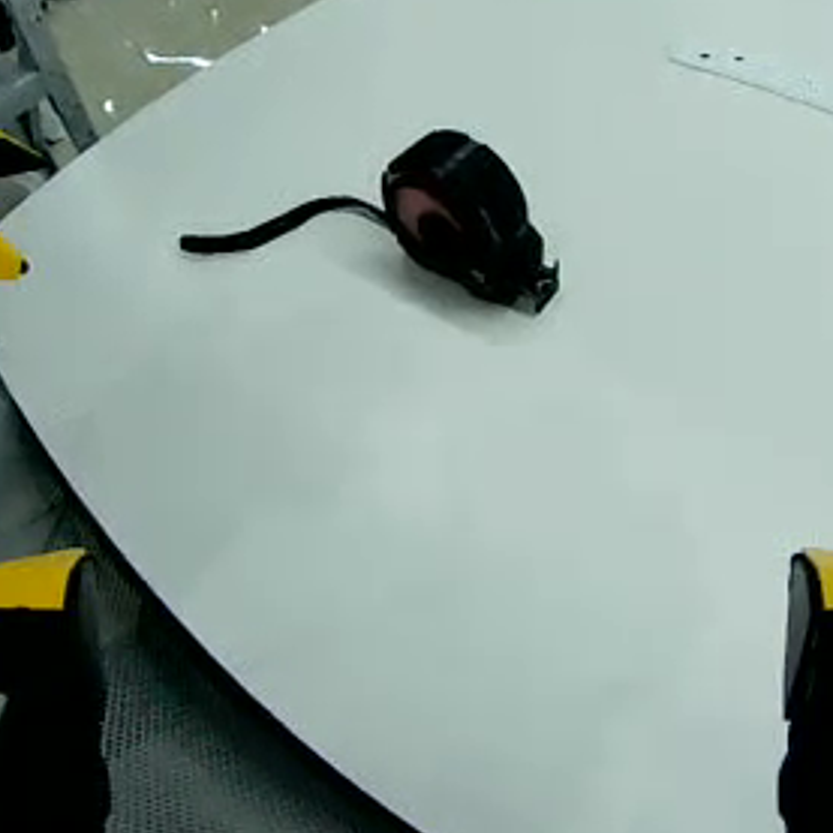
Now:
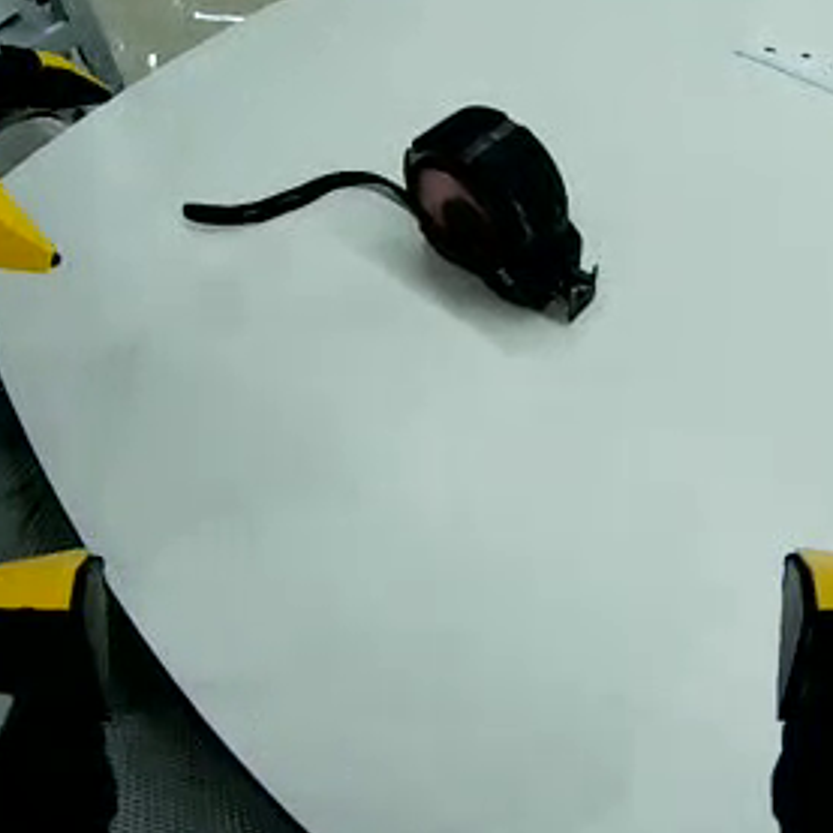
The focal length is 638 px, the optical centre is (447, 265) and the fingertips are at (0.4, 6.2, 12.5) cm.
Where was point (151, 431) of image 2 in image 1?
[169, 440]
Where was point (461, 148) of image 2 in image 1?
[431, 168]
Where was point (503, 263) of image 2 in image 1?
[476, 265]
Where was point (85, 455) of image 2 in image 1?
[110, 471]
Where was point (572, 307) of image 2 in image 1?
[539, 300]
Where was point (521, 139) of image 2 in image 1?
[483, 155]
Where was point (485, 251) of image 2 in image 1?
[459, 256]
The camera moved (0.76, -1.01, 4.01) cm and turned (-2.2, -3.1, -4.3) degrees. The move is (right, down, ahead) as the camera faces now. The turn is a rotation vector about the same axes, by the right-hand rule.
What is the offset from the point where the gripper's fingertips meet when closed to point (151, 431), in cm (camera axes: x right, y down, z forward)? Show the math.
Match in image 1: (169, 440)
Lens distortion: significant, but it mostly cancels in the depth
Corrected for the turn = (169, 440) rotated by (2.2, 3.1, 4.3) degrees = (200, 391)
Parallax in x = 200 − 151 = 49 px
Pixels from centre = 200 − 447 = -247 px
Depth = (focal length × move right − pixels from centre × move ahead) ÷ parallax = (638 × 0.76 − (-247) × 4.01) ÷ 49 = (484.88 − (-990.47)) ÷ 49 = 1475.35 ÷ 49 = 30.1 cm
Right of the camera ≈ -15.4 cm
Down from the camera ≈ 8.7 cm
From the fingertips = (right, down, depth) − fingertips = (-15.4, 8.7, 30.1) − (0.4, 6.2, 12.5) = (-15.8, 2.5, 17.6) cm
Would the fingertips close on that exact spot? no
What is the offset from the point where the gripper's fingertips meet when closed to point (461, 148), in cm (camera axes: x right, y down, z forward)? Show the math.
Match in image 1: (431, 168)
Lens distortion: small
Corrected for the turn = (431, 168) rotated by (2.2, 3.1, 4.3) degrees = (474, 143)
Parallax in x = 474 − 461 = 13 px
Pixels from centre = 474 − 447 = 27 px
Depth = (focal length × move right − pixels from centre × move ahead) ÷ parallax = (638 × 0.76 − 27 × 4.01) ÷ 13 = (484.88 − 108.27) ÷ 13 = 376.61 ÷ 13 = 29.0 cm
Right of the camera = (x − centre x) × depth ÷ focal length = (461 − 447) × 29.0 ÷ 638 = 0.6 cm
Down from the camera = (y − centre y) × depth ÷ focal length = (148 − 265) × 29.0 ÷ 638 = -5.3 cm
From the fingertips = (right, down, depth) − fingertips = (0.6, -5.3, 29.0) − (0.4, 6.2, 12.5) = (0.2, -11.5, 16.5) cm
Would the fingertips close on that exact spot? no
